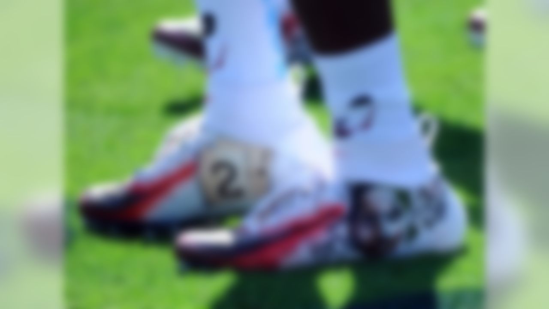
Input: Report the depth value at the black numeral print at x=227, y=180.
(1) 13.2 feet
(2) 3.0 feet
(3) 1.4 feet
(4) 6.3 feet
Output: 4
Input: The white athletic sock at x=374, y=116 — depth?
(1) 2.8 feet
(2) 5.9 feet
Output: 2
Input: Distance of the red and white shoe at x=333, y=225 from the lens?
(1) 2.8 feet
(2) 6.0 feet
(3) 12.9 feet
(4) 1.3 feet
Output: 2
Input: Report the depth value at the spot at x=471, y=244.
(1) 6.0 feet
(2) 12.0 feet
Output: 1
